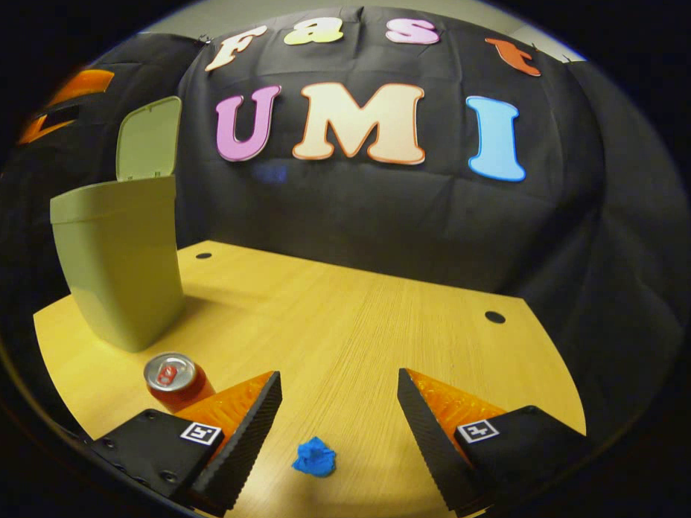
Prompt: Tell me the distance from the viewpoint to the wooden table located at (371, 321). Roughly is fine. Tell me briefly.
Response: In camera coordinates, the wooden table located at (371, 321) has a depth of 19 inches.

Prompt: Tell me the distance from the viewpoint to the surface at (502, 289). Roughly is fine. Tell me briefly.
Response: In camera coordinates, the surface at (502, 289) has a depth of 25 inches.

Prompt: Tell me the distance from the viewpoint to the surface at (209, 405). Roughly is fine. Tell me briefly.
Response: In camera coordinates, the surface at (209, 405) has a depth of 3 inches.

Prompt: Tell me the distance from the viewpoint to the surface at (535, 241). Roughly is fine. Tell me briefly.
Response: In camera coordinates, the surface at (535, 241) has a depth of 22 inches.

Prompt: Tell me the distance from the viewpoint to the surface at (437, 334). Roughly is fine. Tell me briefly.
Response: In camera coordinates, the surface at (437, 334) has a depth of 17 inches.

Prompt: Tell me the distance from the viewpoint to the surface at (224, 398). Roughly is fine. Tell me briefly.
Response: In camera coordinates, the surface at (224, 398) has a depth of 4 inches.

